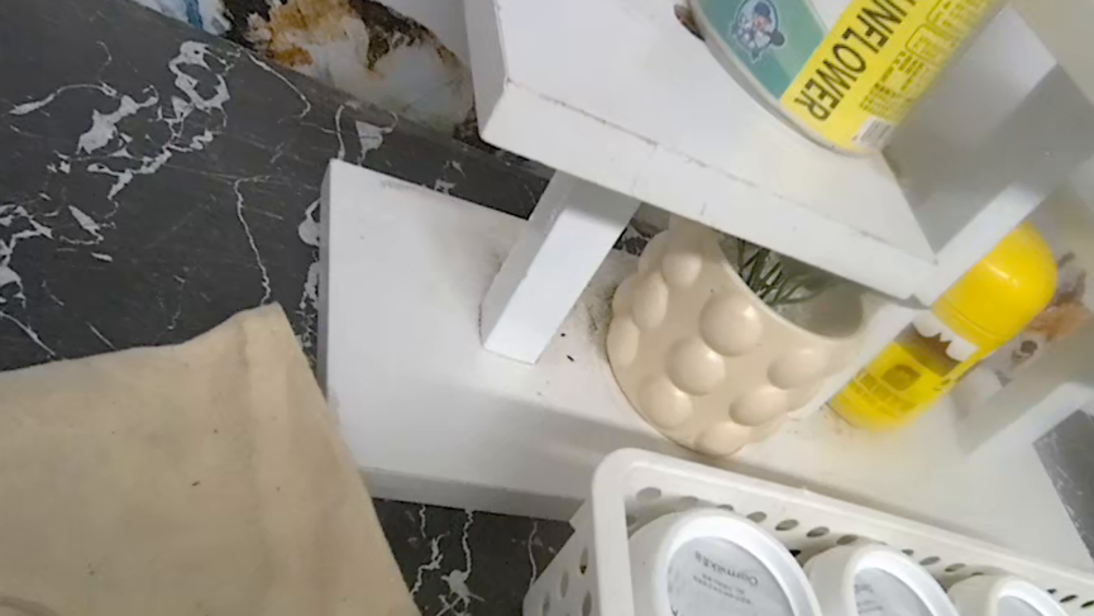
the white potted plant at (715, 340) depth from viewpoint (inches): 13.2
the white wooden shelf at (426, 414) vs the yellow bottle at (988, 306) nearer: white wooden shelf
